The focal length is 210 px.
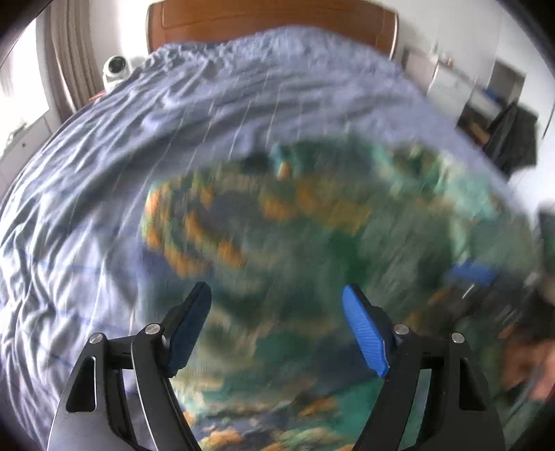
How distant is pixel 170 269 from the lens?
13.0 cm

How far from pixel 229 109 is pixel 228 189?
0.747ft

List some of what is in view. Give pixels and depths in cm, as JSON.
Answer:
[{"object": "garment", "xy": [312, 226], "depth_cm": 16.0}]

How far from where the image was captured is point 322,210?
0.17m

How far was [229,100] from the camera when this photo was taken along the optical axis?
1.245ft

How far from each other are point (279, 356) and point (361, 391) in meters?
0.06

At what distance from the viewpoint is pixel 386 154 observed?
25.6 cm

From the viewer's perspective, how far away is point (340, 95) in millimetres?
480

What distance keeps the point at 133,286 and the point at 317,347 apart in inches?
6.02

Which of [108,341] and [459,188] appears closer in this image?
[108,341]

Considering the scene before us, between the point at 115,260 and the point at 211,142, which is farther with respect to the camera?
the point at 211,142

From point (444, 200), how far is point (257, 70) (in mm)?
776

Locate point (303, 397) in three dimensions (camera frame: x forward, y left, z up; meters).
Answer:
(0.095, -0.016, -0.095)

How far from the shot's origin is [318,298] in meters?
0.12

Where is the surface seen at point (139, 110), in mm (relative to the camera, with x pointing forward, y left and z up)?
(399, 341, 299)

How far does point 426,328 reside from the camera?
0.362 feet

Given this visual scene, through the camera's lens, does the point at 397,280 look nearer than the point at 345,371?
No

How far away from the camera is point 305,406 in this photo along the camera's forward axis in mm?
94
